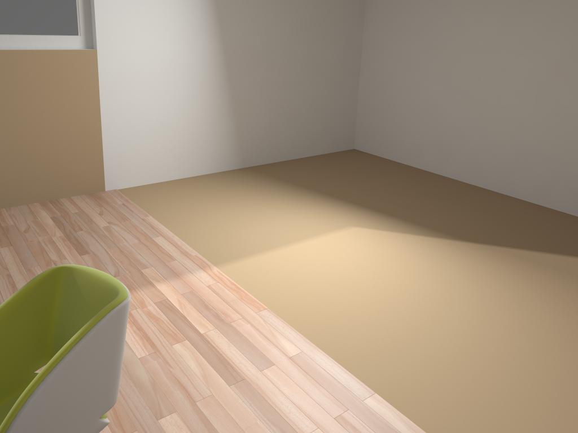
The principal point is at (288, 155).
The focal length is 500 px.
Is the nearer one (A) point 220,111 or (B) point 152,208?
(B) point 152,208

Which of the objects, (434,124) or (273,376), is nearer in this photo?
(273,376)

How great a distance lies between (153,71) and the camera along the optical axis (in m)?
4.69

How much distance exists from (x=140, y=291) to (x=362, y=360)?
4.52 ft

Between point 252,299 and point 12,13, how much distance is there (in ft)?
9.84

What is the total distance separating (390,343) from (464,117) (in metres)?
3.31

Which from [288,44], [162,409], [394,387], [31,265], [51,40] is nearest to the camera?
[162,409]

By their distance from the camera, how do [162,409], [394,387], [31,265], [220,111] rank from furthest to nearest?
[220,111]
[31,265]
[394,387]
[162,409]

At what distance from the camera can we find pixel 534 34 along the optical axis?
4.60 m

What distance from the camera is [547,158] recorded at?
4.65 meters

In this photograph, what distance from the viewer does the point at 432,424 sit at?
2071 millimetres

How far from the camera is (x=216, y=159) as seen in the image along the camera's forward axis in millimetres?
5345

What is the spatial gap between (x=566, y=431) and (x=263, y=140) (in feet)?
13.5

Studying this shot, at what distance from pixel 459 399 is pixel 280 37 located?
163 inches

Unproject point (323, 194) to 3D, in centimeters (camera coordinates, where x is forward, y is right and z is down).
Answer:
(483, 34, 38)

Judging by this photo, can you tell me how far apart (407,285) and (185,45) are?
307 centimetres

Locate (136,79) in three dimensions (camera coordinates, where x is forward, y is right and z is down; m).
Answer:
(4.60, -1.41, -0.70)

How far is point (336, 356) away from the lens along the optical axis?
8.10 feet

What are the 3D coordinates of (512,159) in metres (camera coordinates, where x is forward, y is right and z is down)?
(4.92, 2.22, 0.05)

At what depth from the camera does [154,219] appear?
4.05m

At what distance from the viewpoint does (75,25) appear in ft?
14.1

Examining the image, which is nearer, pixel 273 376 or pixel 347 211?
pixel 273 376

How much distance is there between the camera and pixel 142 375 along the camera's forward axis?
229cm
